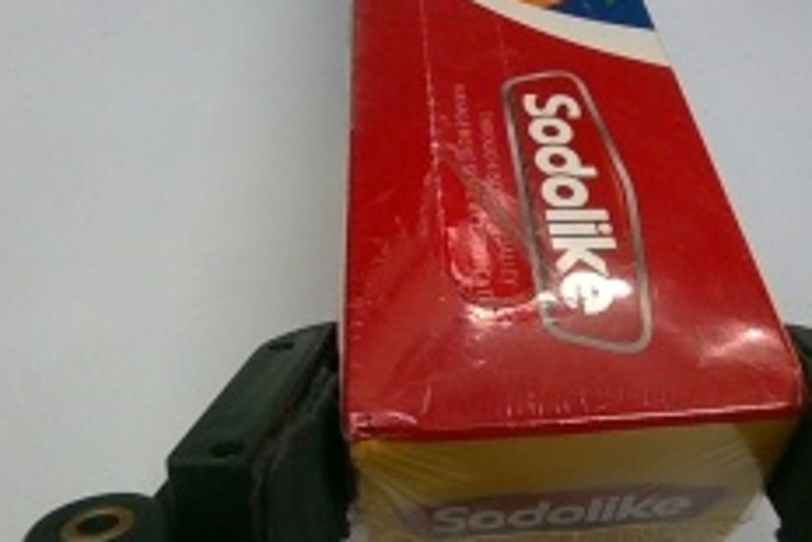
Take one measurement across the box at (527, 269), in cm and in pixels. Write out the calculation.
Actual size ≈ 4.5 cm
Endpoints: (348, 269), (754, 269)
Size in pixels = 754 − 348 = 406 px
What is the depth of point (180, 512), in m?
0.067
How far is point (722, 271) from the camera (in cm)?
8.5
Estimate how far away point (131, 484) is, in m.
0.135
